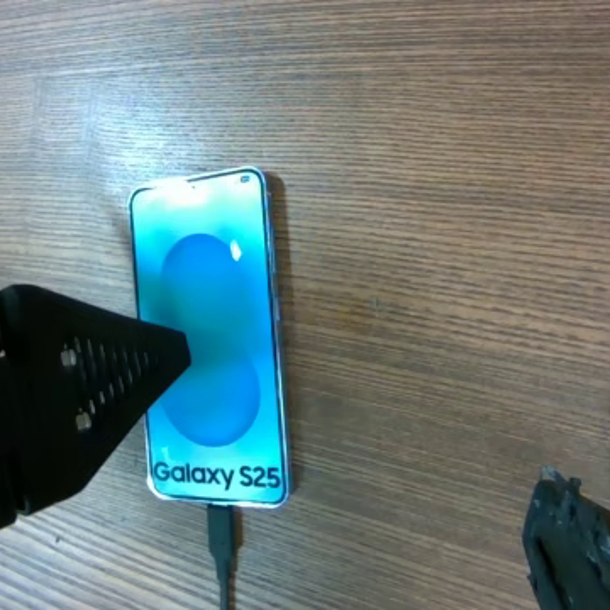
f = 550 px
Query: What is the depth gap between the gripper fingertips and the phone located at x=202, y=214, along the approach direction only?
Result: 16.6cm
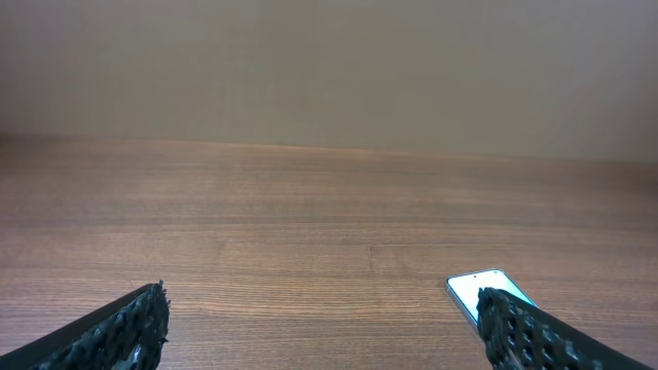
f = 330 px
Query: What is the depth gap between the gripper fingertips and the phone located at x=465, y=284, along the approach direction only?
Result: 18.6cm
